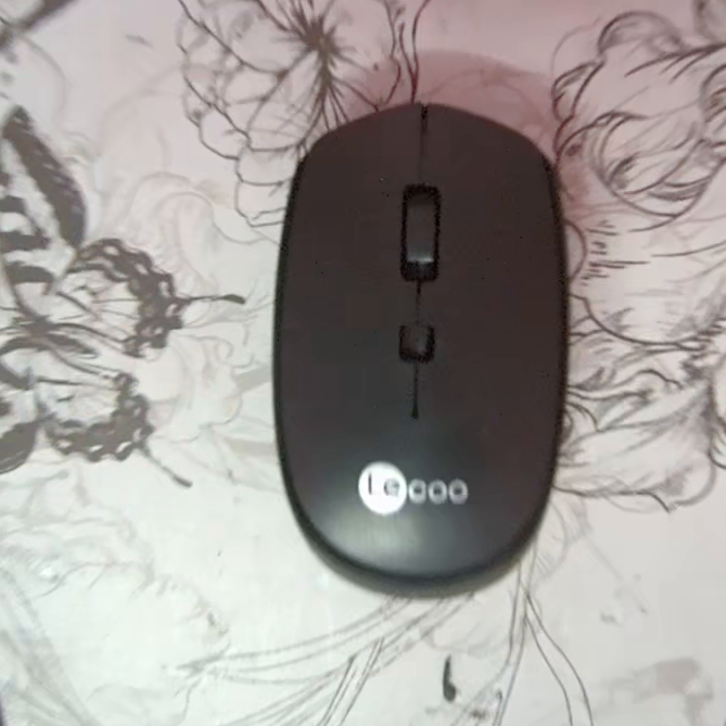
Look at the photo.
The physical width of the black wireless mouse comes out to 5.6cm.
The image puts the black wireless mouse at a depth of 14.0cm.
